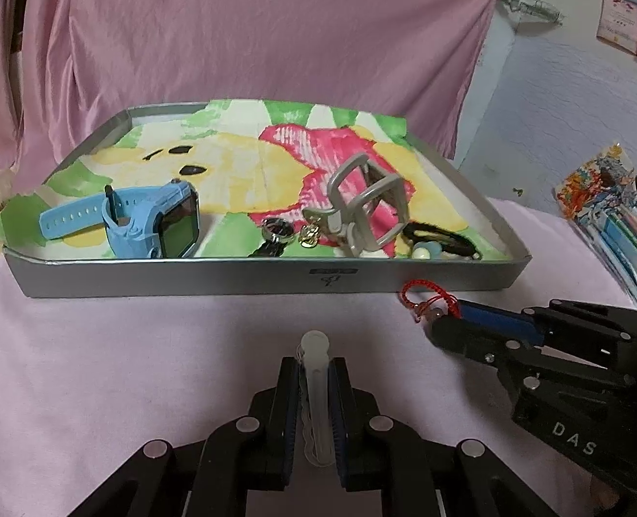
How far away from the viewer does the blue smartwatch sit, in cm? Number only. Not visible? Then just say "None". 11
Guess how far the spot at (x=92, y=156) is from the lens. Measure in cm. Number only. 20
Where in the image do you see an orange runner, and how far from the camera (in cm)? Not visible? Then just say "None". None
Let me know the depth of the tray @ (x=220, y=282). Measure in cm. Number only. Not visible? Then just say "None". 14
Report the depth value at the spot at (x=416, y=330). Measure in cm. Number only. 16
